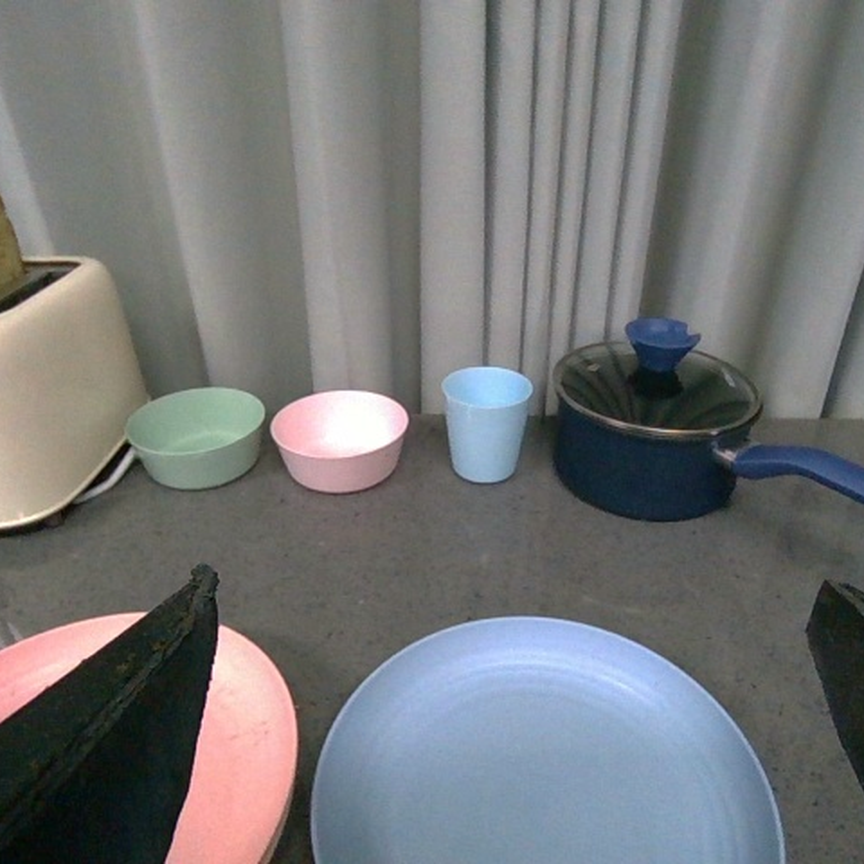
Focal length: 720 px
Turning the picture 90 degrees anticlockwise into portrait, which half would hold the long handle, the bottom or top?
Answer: top
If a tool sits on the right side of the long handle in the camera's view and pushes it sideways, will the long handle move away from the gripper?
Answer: no
